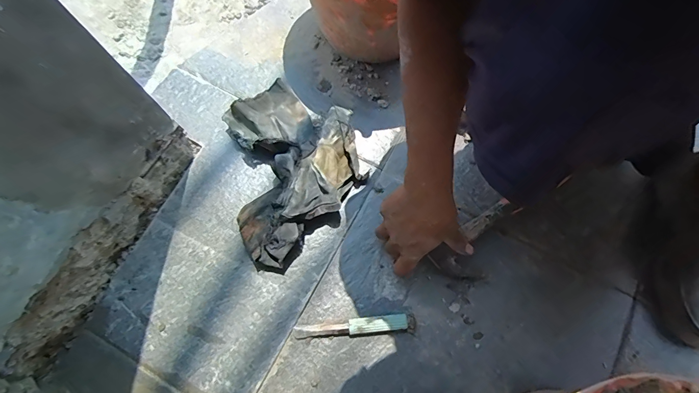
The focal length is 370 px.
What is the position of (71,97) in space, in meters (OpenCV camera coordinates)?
(-0.269, -0.096, 0.356)

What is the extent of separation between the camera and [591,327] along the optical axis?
1.676 feet

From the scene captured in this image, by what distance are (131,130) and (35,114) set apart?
0.386ft

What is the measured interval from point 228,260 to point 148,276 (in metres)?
0.11

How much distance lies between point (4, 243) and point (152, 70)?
2.023 ft

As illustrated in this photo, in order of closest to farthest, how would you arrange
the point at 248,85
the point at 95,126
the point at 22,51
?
1. the point at 22,51
2. the point at 95,126
3. the point at 248,85

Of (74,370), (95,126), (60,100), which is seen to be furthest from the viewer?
(74,370)

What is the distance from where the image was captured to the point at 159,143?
1.636ft

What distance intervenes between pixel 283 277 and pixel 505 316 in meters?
0.32

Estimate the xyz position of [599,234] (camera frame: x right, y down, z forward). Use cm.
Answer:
(36.8, 5.5, 54.1)

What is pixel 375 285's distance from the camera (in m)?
0.52

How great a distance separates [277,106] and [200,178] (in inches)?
6.48

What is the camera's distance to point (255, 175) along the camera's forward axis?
0.57 m

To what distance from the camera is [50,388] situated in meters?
0.47

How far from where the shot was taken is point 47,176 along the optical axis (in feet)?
1.21

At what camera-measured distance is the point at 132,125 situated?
444 millimetres

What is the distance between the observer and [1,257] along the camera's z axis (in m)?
0.36

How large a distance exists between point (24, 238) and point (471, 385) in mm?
539

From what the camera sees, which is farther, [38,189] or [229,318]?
[229,318]

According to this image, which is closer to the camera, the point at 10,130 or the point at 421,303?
the point at 10,130

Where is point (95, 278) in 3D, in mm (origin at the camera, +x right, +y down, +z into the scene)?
(-348, 112, 504)

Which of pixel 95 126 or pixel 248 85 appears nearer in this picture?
pixel 95 126

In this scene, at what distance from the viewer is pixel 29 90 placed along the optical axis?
1.045 feet
